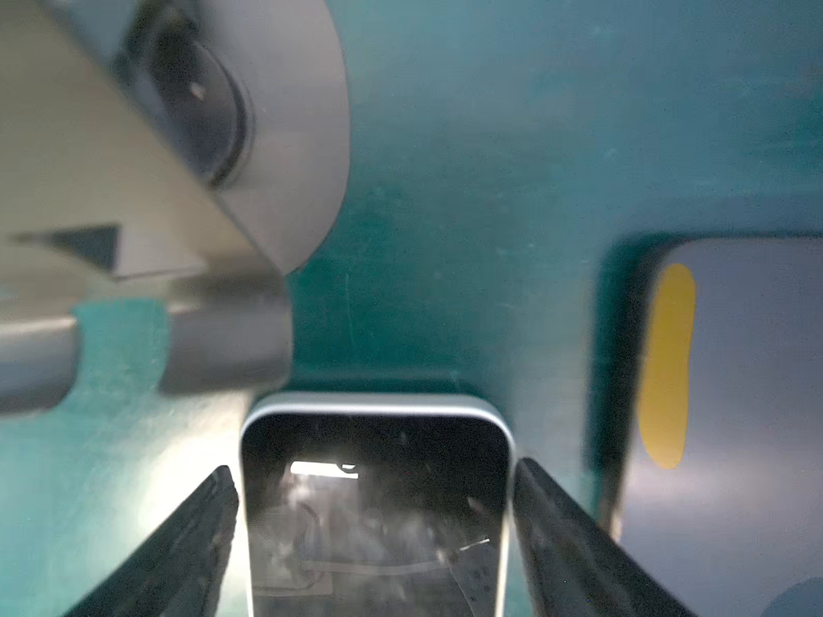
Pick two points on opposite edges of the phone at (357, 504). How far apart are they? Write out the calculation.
Physical span: about 7.3 cm
Edges: (243, 504), (510, 504)
Span in pixels = 510 - 243 = 267 px
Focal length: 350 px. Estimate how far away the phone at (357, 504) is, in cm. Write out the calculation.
Depth = focal length * physical span / span in pixels = 350 * 7.3 / 267 = 9.6 cm
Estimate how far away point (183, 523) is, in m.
0.071
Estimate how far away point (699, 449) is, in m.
0.093
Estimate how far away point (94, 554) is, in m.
0.109
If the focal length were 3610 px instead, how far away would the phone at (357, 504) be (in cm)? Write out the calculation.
Depth = focal length * physical span / span in pixels = 3610 * 7.3 / 267 = 98.7 cm
